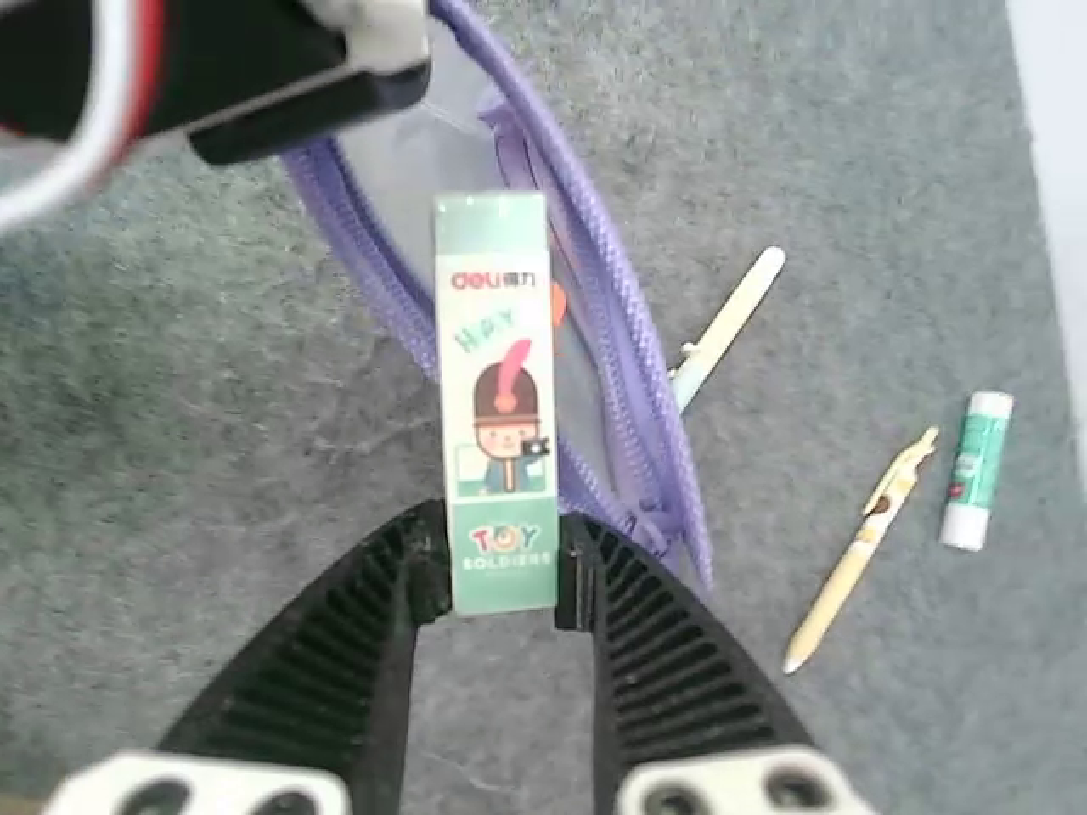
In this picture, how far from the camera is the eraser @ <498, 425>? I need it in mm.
About 126 mm

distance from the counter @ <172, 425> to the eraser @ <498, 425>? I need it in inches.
About 7.9 in

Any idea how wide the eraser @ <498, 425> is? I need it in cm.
About 1.9 cm

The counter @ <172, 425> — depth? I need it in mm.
About 281 mm

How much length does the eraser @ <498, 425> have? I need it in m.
About 0.068 m

